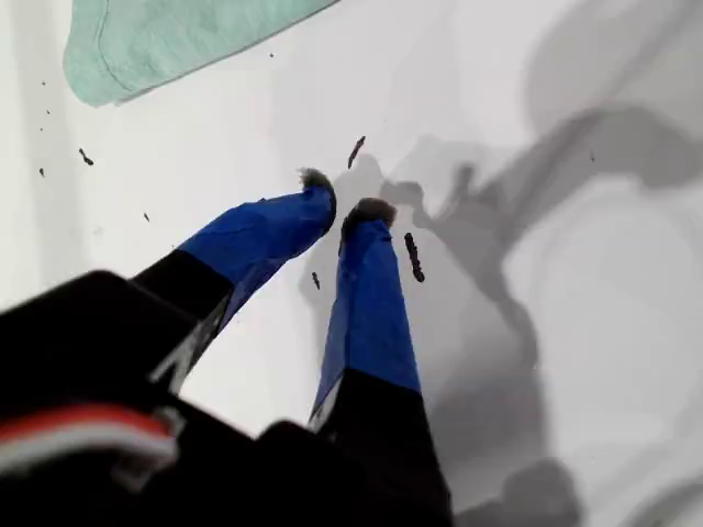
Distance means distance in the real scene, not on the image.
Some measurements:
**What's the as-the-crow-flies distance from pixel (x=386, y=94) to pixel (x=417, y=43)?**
1.8 cm

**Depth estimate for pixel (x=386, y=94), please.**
17.9 cm

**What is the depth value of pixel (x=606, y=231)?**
15.6 cm

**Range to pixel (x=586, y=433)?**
16.9 cm

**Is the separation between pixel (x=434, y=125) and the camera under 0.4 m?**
yes

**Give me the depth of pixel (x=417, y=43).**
17.1 cm

